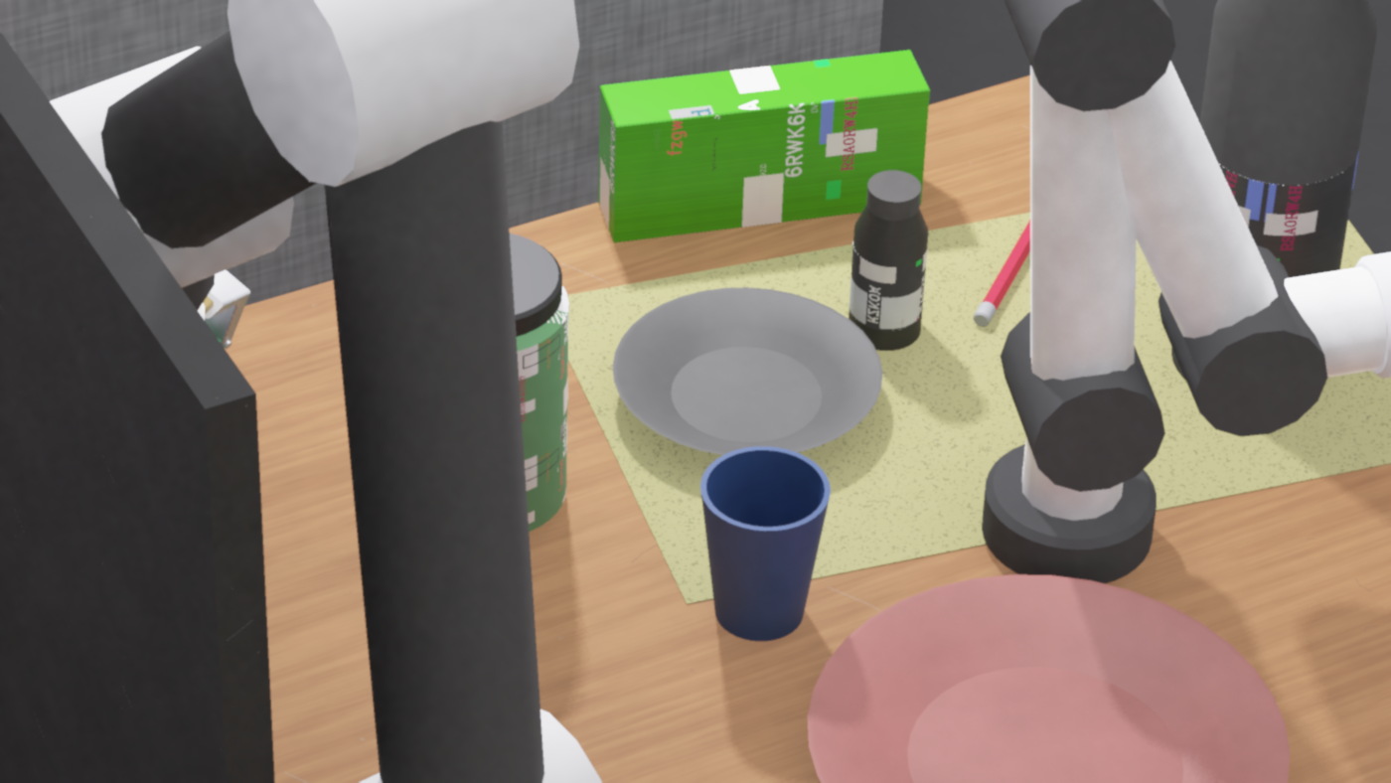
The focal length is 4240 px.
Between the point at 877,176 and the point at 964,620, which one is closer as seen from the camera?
the point at 964,620

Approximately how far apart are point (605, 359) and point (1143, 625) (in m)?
0.37

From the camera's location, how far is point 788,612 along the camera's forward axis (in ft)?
7.29

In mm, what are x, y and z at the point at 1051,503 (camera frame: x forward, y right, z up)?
(2259, 190, -60)

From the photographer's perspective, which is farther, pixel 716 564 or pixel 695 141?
pixel 695 141

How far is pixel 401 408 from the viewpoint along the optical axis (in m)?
1.75

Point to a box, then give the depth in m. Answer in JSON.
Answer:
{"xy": [756, 143], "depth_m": 2.477}

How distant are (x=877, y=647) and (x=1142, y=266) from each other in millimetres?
392

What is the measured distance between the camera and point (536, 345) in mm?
2209

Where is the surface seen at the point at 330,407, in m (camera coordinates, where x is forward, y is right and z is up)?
(2.373, -0.204, -0.009)

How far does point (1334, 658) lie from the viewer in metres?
2.24

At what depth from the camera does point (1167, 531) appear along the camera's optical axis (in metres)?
2.31

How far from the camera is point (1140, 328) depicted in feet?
8.03

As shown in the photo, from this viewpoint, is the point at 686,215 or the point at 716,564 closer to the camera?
the point at 716,564

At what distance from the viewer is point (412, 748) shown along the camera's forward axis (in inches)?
73.36

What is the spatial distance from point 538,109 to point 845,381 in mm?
487

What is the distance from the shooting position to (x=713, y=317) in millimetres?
2423

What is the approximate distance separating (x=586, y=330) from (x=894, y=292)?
180 millimetres

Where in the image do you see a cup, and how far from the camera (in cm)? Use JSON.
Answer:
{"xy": [762, 538], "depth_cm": 217.4}
